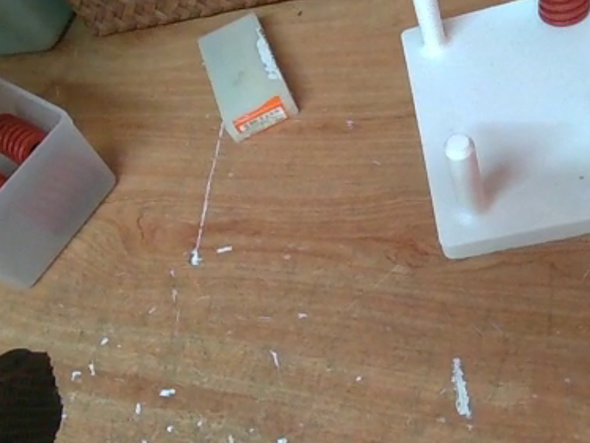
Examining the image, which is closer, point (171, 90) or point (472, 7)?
point (472, 7)

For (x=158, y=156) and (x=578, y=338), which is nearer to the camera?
(x=578, y=338)

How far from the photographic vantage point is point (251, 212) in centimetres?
38.0

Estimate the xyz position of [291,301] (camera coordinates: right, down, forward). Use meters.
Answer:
(-0.002, 0.043, 0.342)

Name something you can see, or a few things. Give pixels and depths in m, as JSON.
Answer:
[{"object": "peg plate", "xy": [552, 139], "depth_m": 0.316}]

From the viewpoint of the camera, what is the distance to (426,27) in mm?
356

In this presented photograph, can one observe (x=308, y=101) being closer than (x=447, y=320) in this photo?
No

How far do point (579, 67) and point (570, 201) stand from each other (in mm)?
87

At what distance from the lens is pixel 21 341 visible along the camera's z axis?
0.394m

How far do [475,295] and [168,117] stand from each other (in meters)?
0.255

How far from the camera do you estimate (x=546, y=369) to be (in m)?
0.281

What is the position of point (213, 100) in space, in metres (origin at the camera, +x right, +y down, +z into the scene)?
(-0.058, -0.087, 0.438)

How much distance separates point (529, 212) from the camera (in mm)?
303

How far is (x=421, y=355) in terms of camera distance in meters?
0.304

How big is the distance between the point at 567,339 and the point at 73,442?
0.860 ft

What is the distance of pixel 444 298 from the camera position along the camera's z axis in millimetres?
313

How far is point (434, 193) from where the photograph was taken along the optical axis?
32.6cm

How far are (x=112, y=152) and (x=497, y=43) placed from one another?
0.905 ft
